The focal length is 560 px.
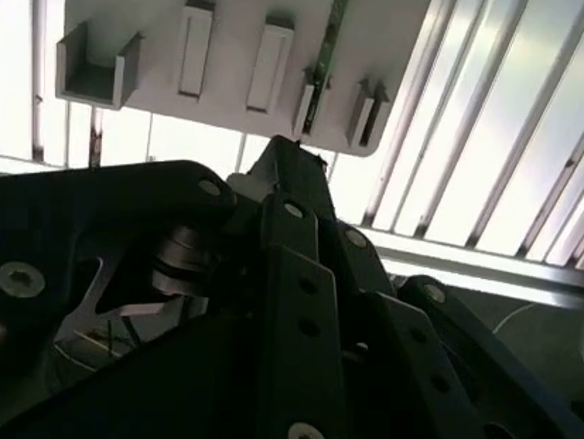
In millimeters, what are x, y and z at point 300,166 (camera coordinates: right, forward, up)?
(2, 159, 15)

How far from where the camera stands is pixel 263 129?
0.362 m

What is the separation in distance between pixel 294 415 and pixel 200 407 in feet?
0.042

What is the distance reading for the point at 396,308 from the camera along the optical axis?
105mm

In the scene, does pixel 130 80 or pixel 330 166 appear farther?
pixel 330 166

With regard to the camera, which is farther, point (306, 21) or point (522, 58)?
point (522, 58)

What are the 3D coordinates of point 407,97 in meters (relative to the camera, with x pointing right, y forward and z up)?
(0.074, 0.362, 0.078)

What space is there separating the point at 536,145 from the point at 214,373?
1.162 feet

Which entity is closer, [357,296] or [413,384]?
[413,384]

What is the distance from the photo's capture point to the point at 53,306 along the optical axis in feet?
0.236

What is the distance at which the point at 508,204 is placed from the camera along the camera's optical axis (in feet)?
1.333

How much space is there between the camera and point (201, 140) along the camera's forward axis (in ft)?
1.232

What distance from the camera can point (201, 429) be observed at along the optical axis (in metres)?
0.070

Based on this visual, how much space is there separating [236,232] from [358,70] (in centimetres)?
25.0

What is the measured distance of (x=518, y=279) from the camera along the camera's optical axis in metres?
0.444

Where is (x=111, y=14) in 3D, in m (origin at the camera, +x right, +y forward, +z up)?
(-0.107, 0.321, 0.121)

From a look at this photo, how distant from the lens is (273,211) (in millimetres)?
119

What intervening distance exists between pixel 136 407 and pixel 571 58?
35.8 centimetres

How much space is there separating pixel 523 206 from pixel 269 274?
35.5 centimetres

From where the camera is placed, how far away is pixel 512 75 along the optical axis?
35.4 cm

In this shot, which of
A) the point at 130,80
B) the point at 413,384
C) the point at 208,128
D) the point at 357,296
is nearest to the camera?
the point at 413,384

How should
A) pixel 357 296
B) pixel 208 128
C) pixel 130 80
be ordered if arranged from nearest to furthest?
pixel 357 296
pixel 130 80
pixel 208 128

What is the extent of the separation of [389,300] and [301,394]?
3.8 centimetres
